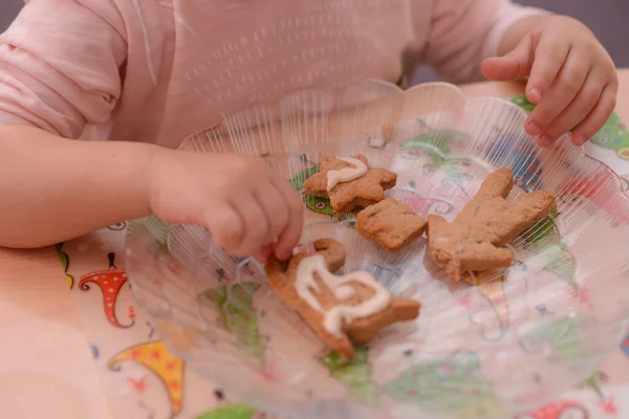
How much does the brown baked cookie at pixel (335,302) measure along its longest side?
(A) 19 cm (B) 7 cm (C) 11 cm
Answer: (B)
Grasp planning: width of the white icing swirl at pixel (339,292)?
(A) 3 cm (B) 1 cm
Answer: (A)
